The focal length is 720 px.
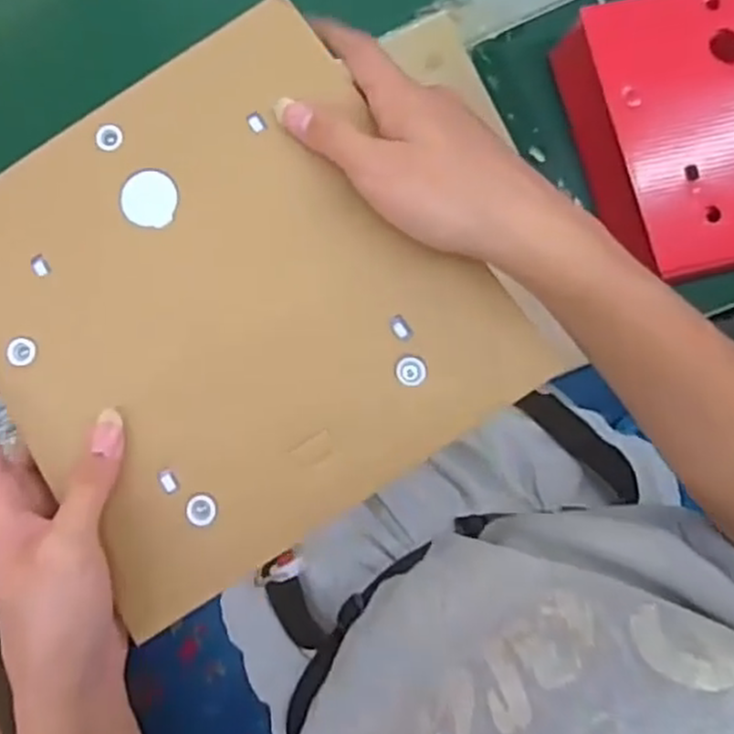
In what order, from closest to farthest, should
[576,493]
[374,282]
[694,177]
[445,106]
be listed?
[445,106]
[374,282]
[576,493]
[694,177]

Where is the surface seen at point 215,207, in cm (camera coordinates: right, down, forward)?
(-7.4, -7.6, 33.0)

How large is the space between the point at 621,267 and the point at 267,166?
6.17 inches

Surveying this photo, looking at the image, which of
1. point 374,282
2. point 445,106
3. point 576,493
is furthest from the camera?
point 576,493

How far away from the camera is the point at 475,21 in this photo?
2.211 feet

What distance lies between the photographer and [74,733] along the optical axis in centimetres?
29.3

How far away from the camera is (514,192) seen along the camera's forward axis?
0.302 metres

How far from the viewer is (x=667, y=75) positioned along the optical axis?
624 millimetres

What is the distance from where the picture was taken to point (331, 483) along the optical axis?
1.177 feet

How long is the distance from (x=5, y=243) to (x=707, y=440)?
32.5cm

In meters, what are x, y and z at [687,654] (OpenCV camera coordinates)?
(0.086, 0.078, 0.241)

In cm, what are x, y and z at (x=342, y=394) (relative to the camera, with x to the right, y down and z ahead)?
(-1.6, 1.1, 36.0)

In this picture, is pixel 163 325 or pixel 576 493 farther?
pixel 576 493

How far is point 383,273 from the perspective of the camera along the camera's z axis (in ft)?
1.161

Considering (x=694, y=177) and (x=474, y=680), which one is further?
(x=694, y=177)

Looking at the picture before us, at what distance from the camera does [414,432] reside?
36.4cm

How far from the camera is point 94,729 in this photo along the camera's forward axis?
301mm

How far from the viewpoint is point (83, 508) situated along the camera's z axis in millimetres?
296

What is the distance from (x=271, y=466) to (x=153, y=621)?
0.274 ft

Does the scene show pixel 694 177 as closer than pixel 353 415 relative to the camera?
No

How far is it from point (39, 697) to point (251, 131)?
254 mm

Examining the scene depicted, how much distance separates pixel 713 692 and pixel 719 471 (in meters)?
0.150

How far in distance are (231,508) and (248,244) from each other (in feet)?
0.402
